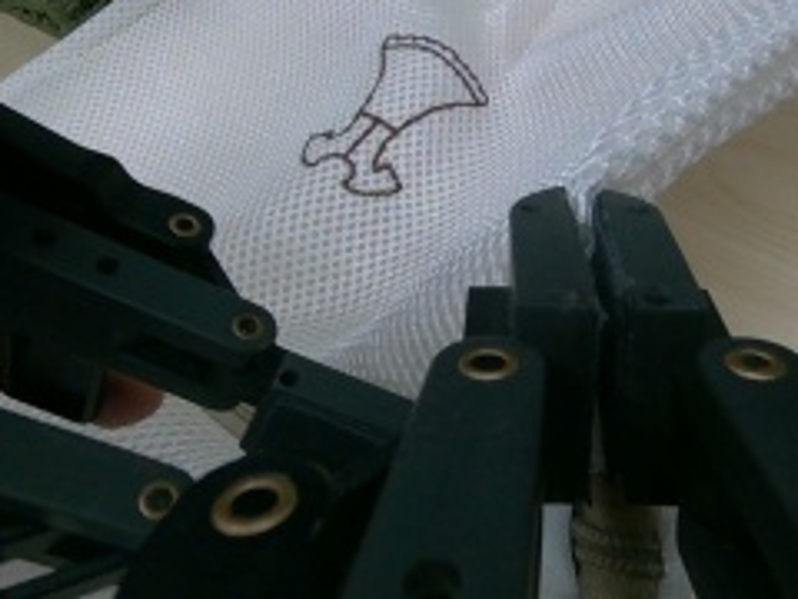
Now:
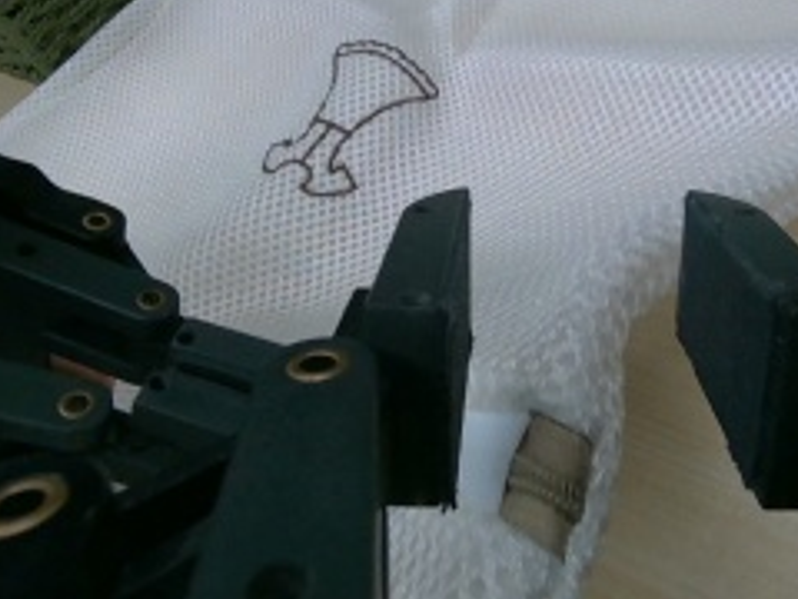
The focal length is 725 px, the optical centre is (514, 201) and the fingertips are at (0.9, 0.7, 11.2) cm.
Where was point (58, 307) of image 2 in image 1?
[137, 329]
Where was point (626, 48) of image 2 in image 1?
[684, 72]
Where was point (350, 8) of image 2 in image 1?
out of view
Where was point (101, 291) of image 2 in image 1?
[192, 315]
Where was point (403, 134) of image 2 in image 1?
[452, 138]
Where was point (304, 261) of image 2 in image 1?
[343, 262]
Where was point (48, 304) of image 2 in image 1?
[126, 325]
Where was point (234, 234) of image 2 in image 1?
[269, 229]
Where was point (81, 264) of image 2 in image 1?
[167, 282]
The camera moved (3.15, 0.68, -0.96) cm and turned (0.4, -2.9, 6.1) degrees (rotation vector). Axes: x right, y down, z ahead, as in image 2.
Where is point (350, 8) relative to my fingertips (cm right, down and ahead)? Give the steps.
Same point in image 1: out of view, so can't triangulate
Depth by eye ≈ 32.9 cm
Right of the camera = (x − centre x) × depth ÷ focal length = (350 − 514) × 32.9 ÷ 725 = -7.4 cm
Down from the camera = (y − centre y) × depth ÷ focal length = (8 − 201) × 32.9 ÷ 725 = -8.8 cm
From the fingertips = (right, down, depth) − fingertips = (-7.4, -8.8, 32.9) − (0.9, 0.7, 11.2) = (-8.3, -9.5, 21.7) cm
If I closed now, would that point be between the fingertips? no
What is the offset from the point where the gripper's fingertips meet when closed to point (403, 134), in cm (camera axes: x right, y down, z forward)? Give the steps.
Same point in image 1: (452, 138)
Lens distortion: small
Without the rotation = (452, 138) rotated by (-0.4, 2.9, -6.1) degrees = (483, 148)
Disparity in x = 483 − 403 = 80 px
Pixels from centre = 483 − 514 = -31 px
Depth = (focal length × move right − pixels from centre × move ahead) ÷ disparity = (725 × 3.15 − (-31) × (-0.96)) ÷ 80 = (2283.75 − 29.76) ÷ 80 = 2253.99 ÷ 80 = 28.2 cm
Right of the camera = (x − centre x) × depth ÷ focal length = (403 − 514) × 28.2 ÷ 725 = -4.3 cm
Down from the camera = (y − centre y) × depth ÷ focal length = (134 − 201) × 28.2 ÷ 725 = -2.6 cm
From the fingertips = (right, down, depth) − fingertips = (-4.3, -2.6, 28.2) − (0.9, 0.7, 11.2) = (-5.2, -3.3, 17.0) cm
If I closed now, would that point be between the fingertips? no
